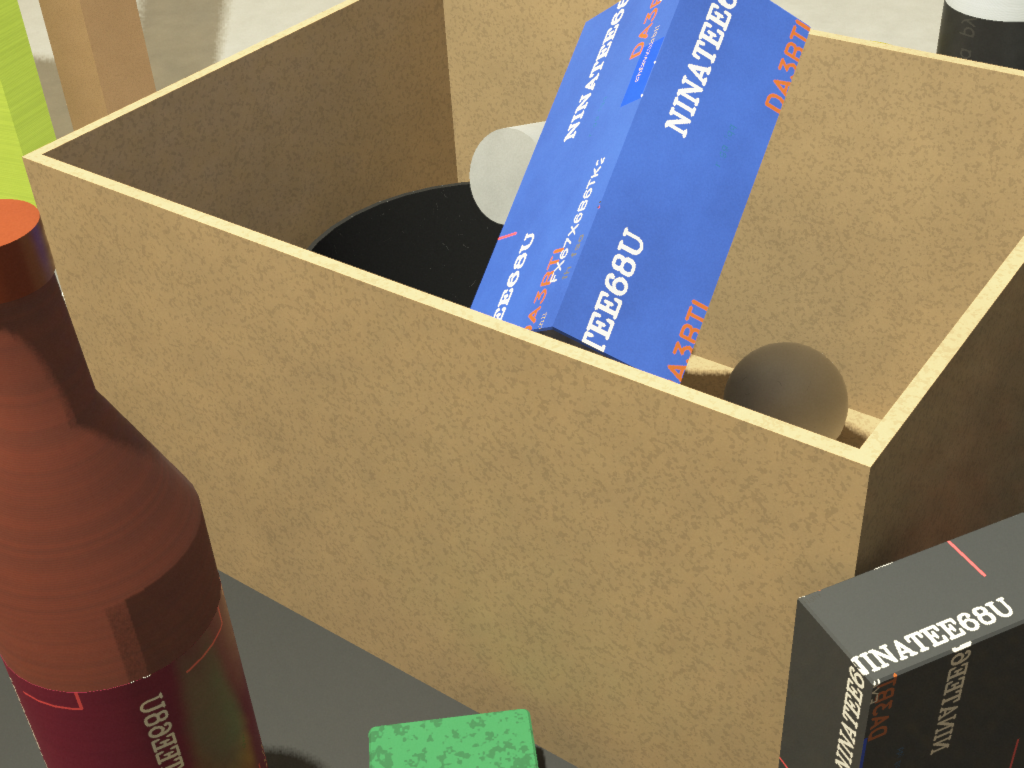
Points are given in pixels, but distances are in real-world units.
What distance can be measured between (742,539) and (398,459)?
6.17 inches

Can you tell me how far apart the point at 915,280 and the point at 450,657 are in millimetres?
315

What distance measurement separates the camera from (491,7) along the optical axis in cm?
76.2

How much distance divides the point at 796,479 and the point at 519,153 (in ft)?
0.961

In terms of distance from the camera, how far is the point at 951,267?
2.202 feet

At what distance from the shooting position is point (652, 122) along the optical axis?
0.510m

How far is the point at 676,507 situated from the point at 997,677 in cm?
11.4

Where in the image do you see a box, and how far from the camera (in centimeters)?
[643,177], 50.7 centimeters

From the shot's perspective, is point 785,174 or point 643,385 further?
point 785,174

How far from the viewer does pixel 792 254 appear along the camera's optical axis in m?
0.726

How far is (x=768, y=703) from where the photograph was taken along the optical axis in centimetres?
47.0

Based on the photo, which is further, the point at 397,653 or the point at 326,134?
the point at 326,134

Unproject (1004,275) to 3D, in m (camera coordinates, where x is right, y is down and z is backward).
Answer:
(0.175, -0.039, -0.466)

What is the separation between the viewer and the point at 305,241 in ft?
2.456

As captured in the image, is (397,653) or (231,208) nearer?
(397,653)

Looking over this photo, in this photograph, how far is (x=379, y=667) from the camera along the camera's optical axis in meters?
0.622

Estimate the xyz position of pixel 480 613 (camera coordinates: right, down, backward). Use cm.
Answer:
(-1.3, 9.7, -55.3)

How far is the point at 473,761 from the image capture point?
0.539 m
